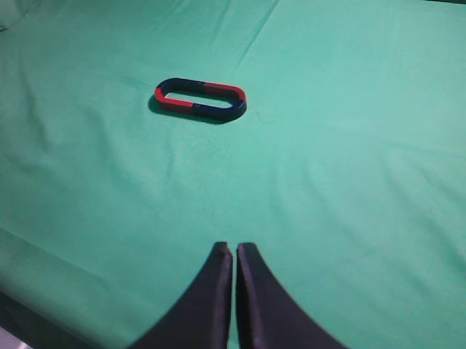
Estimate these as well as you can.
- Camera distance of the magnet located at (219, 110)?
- 54.5 cm
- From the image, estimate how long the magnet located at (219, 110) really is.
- 14.9 cm
